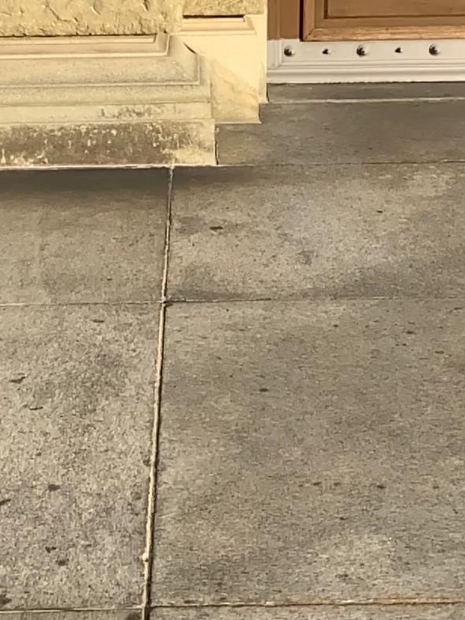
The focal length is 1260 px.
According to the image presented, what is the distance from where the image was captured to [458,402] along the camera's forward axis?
2.95m

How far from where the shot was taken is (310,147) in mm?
4849

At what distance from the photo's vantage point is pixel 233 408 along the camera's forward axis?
2.94 m

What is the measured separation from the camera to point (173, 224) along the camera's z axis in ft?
13.4

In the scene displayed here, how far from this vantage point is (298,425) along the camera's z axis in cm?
286

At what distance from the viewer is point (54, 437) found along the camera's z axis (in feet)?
9.22

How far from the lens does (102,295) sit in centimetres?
355

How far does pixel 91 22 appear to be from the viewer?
4733 millimetres
